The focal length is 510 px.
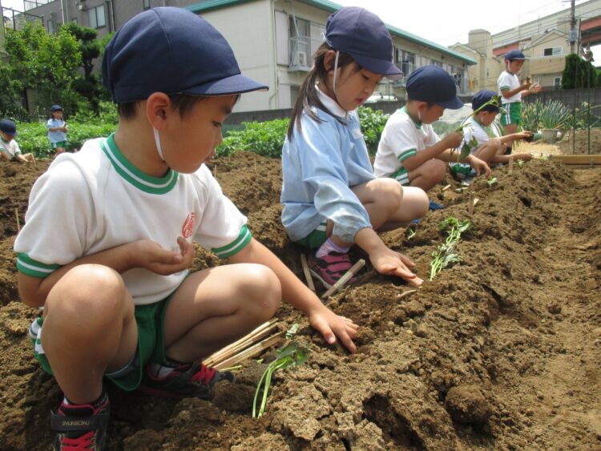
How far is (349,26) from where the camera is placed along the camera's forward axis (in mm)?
2963

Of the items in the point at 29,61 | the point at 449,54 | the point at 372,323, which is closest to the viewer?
the point at 372,323

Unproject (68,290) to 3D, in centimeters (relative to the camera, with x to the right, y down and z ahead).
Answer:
(-64, 18, 140)

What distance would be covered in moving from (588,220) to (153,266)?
4.06m

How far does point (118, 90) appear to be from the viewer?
1.64 meters

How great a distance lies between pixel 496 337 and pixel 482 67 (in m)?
49.6

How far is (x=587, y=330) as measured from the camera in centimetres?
248

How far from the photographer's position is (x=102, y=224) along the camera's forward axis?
1.61 m

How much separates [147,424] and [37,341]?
1.50 ft

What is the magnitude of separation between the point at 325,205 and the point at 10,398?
66.1 inches

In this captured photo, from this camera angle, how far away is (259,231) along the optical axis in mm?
3512

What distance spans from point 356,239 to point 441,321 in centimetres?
70

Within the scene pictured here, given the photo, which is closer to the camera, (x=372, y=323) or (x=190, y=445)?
(x=190, y=445)

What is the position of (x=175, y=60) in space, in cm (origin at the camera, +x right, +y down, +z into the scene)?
(-39, -51, 158)

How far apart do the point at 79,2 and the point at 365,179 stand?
37.2 metres

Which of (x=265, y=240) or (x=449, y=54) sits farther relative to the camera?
(x=449, y=54)

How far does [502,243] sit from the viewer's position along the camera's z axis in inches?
133

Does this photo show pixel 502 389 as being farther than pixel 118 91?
Yes

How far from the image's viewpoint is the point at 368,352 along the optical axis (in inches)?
77.9

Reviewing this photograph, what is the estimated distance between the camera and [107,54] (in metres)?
1.68

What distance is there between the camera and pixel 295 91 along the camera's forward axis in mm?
23656

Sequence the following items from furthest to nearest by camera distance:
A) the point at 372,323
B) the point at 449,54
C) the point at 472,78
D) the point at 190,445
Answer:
the point at 472,78
the point at 449,54
the point at 372,323
the point at 190,445

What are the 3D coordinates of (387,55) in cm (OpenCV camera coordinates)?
(51, -100, 300)
